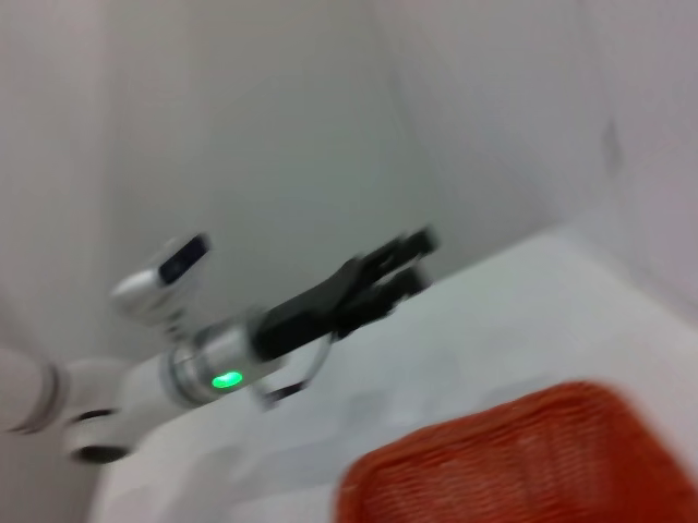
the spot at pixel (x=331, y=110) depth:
811 millimeters
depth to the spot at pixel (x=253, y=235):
853 millimeters
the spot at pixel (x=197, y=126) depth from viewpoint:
784 millimeters
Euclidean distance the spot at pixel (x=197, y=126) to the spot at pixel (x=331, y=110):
161 millimeters
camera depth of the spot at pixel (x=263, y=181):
828 millimeters
